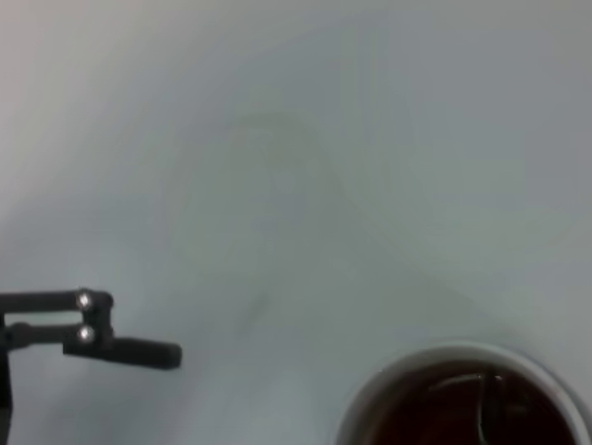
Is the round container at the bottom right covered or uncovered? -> It is uncovered, with its dark interior visible from above.
Tell me which of point x=37, y=224 and point x=102, y=313 sits nearer to the lens. Tell me briefly. -> Looks like point x=102, y=313.
Work out how far point x=574, y=247 is from the camera's viewpoint. Tell me briefly. -> Roughly 0.342 metres from the viewpoint.
Give the 3D distance separating point x=574, y=247 and the liquid at x=492, y=424. Tell me briefly. -> Looks like 0.079 metres.
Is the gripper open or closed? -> It can't be told for sure, as only one finger is in view.
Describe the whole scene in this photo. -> A plain, pale grey-white surface fills most of the view. A round, light-rimmed container with a dark reddish-brown interior is partly visible at the bottom right. A black jointed gripper finger with silver screws or pins reaches in from the left edge.
Measure how much further back point x=221, y=155 is relative to the liquid at x=492, y=424. Tell me briefly. -> Something like 0.086 metres.
